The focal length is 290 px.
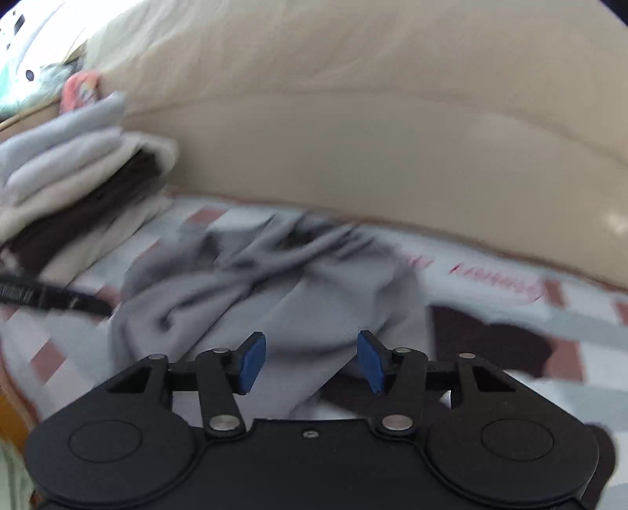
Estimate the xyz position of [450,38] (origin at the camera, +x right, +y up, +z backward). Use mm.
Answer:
(197, 338, -291)

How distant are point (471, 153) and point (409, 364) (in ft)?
1.387

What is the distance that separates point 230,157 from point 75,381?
0.499 metres

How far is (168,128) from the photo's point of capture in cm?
58.8

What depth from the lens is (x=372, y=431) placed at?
0.055 metres

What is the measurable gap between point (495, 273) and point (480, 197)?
0.450ft

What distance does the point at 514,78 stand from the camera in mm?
282

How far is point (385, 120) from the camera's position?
1.356 feet

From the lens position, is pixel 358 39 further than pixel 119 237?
No

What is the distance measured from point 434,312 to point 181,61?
0.675m

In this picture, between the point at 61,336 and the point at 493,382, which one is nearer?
the point at 493,382

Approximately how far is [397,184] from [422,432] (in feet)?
1.523

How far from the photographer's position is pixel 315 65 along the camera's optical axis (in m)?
0.400

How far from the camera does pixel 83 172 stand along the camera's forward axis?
36.1 cm

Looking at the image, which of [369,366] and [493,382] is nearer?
[493,382]

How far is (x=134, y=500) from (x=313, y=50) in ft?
1.759

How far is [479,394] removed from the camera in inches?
2.52

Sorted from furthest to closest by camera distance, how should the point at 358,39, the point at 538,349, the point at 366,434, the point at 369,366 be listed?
the point at 358,39 > the point at 538,349 > the point at 369,366 > the point at 366,434

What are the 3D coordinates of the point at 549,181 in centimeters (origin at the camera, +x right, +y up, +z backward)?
(37.3, 14.5, -34.1)

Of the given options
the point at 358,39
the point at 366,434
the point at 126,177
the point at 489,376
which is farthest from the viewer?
the point at 126,177

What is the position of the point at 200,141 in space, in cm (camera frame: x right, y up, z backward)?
(-24.6, 28.9, -57.4)

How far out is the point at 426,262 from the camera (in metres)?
0.387

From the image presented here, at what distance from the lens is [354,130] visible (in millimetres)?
443
